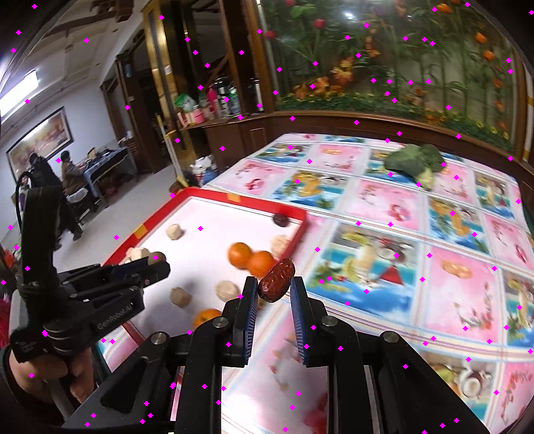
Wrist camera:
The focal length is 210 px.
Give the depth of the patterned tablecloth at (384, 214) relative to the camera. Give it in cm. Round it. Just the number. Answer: 29
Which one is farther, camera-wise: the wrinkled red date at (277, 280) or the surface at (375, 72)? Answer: surface at (375, 72)
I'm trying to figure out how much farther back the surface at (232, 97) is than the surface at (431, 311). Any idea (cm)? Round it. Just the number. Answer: 132
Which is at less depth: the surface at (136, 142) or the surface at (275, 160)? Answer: surface at (275, 160)
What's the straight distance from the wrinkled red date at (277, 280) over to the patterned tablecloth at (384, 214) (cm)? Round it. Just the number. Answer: 25
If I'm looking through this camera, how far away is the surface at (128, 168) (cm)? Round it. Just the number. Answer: 314
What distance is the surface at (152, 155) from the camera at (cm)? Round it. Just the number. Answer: 305
